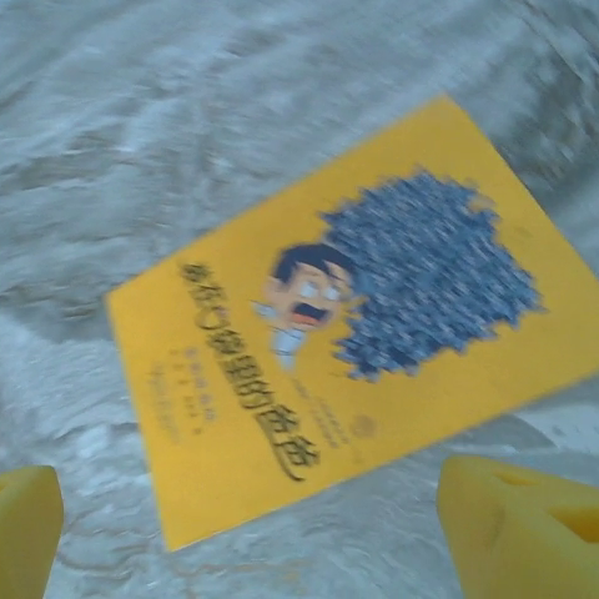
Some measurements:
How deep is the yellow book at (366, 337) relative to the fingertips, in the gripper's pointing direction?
12.0 cm
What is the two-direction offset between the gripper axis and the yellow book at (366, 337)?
5.5 cm right, 3.6 cm down
